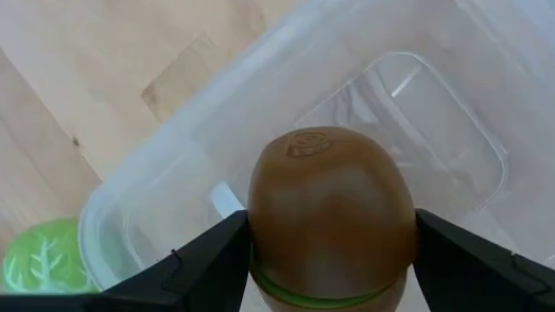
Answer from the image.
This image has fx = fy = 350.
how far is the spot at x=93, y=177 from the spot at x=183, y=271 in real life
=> 14.4 cm
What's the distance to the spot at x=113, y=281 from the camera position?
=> 12.7 cm
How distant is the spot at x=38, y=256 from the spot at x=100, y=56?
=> 10.0 cm
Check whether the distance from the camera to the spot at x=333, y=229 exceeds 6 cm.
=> Yes
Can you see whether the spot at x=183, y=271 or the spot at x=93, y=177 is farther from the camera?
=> The spot at x=93, y=177
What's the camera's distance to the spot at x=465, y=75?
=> 14.3 cm
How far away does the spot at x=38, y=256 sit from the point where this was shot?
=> 14.9 cm
